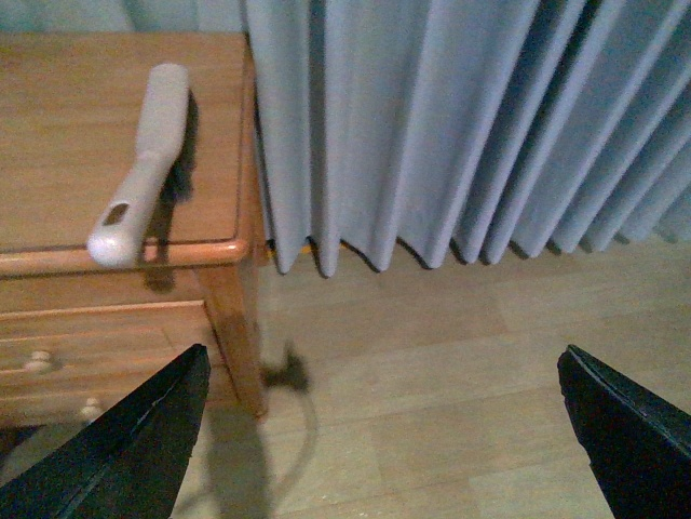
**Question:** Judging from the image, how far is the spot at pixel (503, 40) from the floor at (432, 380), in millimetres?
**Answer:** Straight-line distance, the spot at pixel (503, 40) to the floor at (432, 380): 605 mm.

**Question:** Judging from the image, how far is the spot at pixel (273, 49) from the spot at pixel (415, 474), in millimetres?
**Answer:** Straight-line distance, the spot at pixel (273, 49) to the spot at pixel (415, 474): 707 mm.

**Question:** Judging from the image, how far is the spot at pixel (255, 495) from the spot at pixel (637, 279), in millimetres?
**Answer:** Straight-line distance, the spot at pixel (255, 495) to the spot at pixel (637, 279): 971 mm.

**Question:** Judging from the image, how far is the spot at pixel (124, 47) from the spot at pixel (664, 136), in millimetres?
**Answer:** Straight-line distance, the spot at pixel (124, 47) to the spot at pixel (664, 136): 929 mm.

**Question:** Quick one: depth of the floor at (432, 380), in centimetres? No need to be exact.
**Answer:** In this image, the depth of the floor at (432, 380) is roughly 86 cm.

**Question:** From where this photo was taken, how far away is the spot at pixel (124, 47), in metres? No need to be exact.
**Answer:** From the viewpoint of this photo, the spot at pixel (124, 47) is 0.56 m away.

